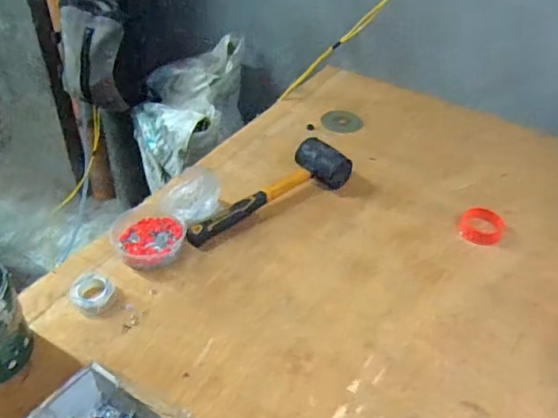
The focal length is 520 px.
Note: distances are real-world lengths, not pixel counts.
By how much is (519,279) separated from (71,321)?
645 mm

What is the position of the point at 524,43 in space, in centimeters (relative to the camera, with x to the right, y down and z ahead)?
(51.8, -35.1, 113.7)

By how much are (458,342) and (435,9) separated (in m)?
0.810

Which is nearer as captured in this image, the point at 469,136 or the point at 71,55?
the point at 469,136

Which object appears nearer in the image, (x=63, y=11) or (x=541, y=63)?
(x=541, y=63)

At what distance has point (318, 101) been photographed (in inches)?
45.84

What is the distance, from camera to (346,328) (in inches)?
28.30

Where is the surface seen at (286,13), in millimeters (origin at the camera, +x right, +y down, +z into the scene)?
(19, -512, 1366)

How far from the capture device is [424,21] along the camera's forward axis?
1.221 metres

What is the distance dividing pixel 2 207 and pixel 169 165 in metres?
1.119

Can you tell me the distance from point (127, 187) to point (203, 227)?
41.05 inches

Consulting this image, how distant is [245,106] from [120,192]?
24.45 inches

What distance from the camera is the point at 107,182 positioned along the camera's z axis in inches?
69.07

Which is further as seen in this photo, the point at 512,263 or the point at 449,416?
the point at 512,263

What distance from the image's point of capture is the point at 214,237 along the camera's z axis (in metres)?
0.824

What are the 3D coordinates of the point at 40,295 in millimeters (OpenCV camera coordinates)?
(-342, 124, 728)

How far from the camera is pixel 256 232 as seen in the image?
85.4 centimetres

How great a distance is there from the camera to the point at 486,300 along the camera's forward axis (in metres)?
0.763

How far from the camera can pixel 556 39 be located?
3.576 feet

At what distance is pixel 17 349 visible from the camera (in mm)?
624

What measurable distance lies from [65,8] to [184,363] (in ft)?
3.246

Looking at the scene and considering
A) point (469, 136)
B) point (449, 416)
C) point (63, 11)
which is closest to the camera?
point (449, 416)

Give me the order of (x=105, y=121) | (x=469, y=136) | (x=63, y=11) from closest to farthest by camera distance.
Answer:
(x=469, y=136), (x=63, y=11), (x=105, y=121)
